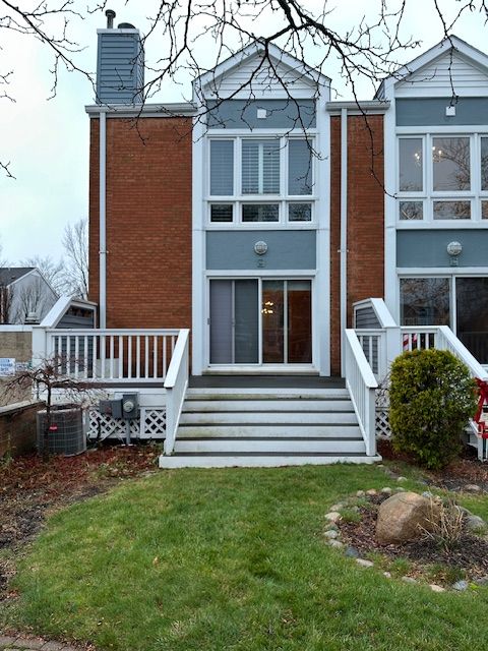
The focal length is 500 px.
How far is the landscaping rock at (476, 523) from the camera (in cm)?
430.5
